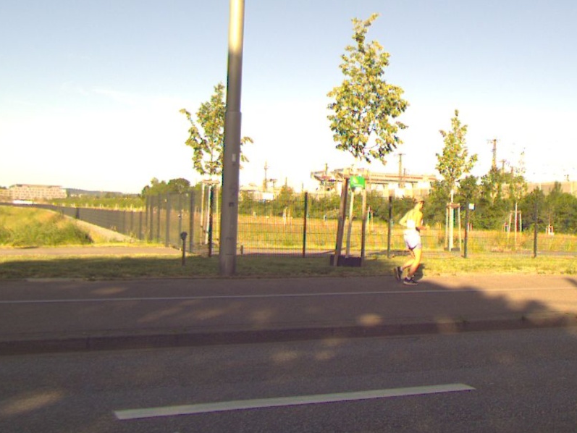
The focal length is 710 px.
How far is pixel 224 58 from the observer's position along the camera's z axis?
43.7 feet

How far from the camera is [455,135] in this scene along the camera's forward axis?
31.3 meters

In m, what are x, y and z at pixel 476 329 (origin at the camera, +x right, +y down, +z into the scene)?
(2.38, 1.36, 8.91)

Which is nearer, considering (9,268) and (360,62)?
(9,268)

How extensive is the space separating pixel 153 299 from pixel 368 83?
8.43m

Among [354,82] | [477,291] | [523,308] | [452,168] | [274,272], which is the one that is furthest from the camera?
[452,168]

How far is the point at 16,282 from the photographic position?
10.5 m

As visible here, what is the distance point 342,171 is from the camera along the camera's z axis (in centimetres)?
1633

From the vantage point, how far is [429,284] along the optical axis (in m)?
12.0

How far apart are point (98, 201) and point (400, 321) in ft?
121

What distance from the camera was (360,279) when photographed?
39.8 feet

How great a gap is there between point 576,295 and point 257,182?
9159mm

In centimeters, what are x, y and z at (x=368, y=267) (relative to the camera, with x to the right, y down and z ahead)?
(160, 96, 1416)

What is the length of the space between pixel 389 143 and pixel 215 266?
5.43m

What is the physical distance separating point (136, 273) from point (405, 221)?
16.1ft

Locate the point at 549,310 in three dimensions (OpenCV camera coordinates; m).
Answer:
(3.88, 1.34, 10.45)

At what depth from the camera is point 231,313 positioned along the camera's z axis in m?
8.84

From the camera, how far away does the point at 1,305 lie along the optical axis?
8.54 meters

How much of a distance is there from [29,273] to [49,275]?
29cm

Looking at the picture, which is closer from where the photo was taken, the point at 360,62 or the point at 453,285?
the point at 453,285

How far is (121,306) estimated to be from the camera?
8.91 meters

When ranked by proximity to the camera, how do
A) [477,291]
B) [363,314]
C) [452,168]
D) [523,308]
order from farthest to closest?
[452,168]
[477,291]
[523,308]
[363,314]

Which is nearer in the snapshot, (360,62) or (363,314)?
(363,314)
